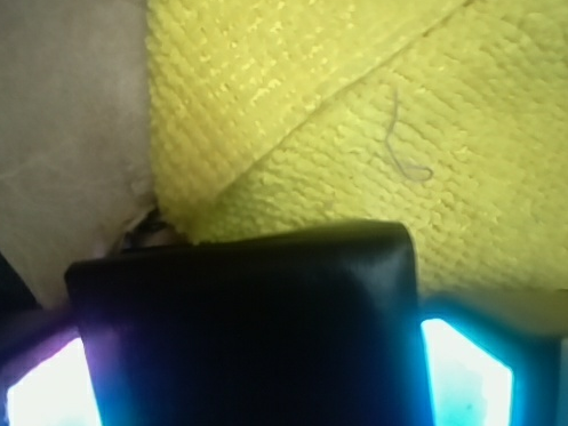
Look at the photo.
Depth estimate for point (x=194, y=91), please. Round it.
0.06 meters

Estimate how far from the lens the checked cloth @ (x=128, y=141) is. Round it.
I don't see the checked cloth anywhere in the frame.

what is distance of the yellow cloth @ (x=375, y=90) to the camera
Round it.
0.06 meters

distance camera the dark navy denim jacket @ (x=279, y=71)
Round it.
I don't see the dark navy denim jacket anywhere in the frame.

